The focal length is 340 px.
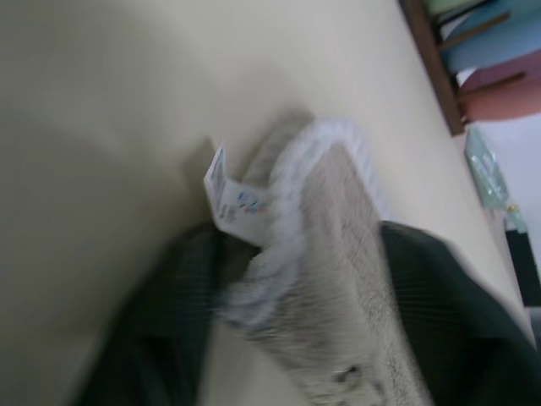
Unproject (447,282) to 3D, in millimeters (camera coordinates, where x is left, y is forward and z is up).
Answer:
(-38, 71, -17)

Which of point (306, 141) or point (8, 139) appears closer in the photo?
point (8, 139)

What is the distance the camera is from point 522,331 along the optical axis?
64 millimetres

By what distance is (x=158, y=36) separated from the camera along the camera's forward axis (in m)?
0.10

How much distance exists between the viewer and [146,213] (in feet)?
0.27

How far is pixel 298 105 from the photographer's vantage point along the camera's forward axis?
14.8 cm

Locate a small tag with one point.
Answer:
(231, 197)

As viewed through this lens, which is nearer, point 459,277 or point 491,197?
point 459,277

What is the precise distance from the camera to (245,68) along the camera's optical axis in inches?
4.90

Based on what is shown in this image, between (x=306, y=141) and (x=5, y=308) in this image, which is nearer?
(x=5, y=308)

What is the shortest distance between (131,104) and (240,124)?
0.122 ft

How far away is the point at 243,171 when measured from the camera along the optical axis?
0.11m

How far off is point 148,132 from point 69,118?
19mm

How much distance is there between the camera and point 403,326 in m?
0.08

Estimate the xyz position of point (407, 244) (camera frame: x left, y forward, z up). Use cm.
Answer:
(-3.5, 8.6, -1.0)

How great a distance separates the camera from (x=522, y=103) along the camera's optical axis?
0.39 meters

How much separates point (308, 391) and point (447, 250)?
0.06 meters

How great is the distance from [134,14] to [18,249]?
0.230 feet
